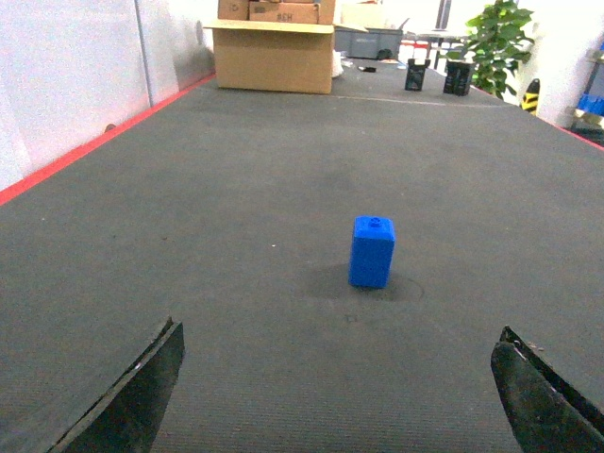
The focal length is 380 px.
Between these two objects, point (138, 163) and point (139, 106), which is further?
point (139, 106)

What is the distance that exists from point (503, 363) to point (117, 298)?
41.0 cm

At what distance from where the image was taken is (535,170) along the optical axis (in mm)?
847

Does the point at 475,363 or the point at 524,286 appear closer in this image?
the point at 475,363

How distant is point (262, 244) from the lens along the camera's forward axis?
51.8cm

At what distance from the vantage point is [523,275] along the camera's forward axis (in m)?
0.482

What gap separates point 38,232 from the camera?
20.54 inches

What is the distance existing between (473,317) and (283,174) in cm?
46.0

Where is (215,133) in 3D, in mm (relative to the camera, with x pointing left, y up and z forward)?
(241, 263, 970)

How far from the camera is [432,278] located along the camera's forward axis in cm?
46.6

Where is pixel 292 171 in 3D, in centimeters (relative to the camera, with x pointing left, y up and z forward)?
(3.6, 13.0, 76.1)

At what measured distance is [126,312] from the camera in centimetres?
39.5

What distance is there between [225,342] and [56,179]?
52.8 cm

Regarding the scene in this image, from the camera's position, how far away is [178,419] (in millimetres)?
300

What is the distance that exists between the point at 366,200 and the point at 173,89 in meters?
1.039

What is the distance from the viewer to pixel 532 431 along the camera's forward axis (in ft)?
0.278

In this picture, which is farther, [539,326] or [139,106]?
[139,106]

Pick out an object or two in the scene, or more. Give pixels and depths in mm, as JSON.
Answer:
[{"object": "dark grey mat", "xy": [236, 170], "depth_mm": 754}]
